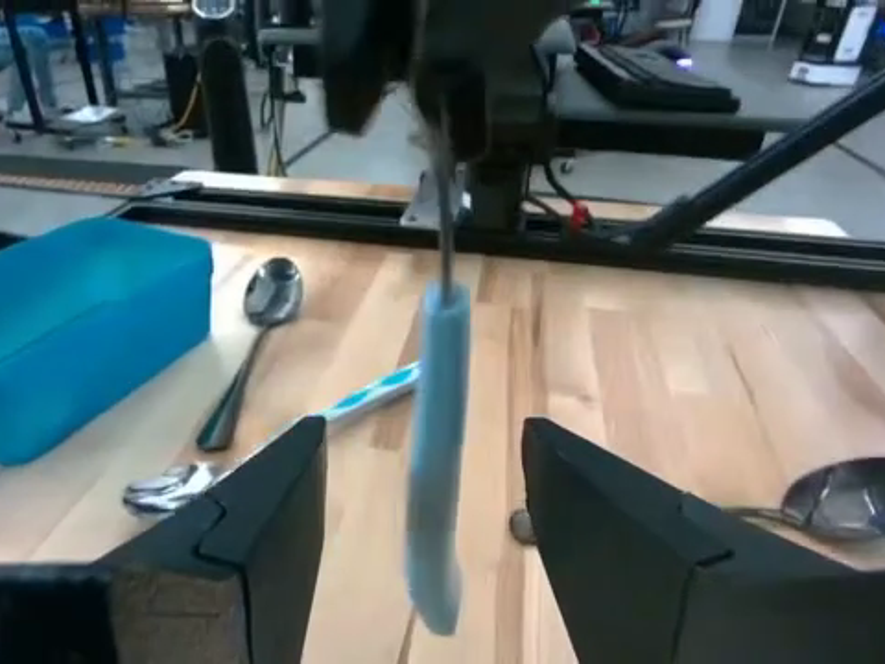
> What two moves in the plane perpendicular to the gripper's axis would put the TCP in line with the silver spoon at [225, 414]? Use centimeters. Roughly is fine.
left: 10; down: 11
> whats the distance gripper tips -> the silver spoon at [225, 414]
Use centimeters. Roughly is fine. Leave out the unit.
26
